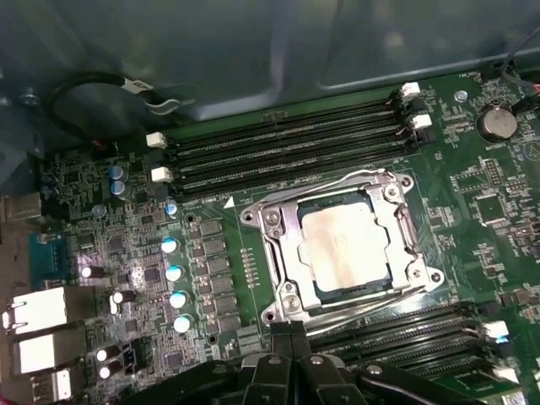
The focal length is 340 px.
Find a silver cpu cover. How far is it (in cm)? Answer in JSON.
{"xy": [343, 256], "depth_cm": 17.8}
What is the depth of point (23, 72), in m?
0.133
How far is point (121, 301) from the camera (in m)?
0.168
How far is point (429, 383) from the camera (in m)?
0.098
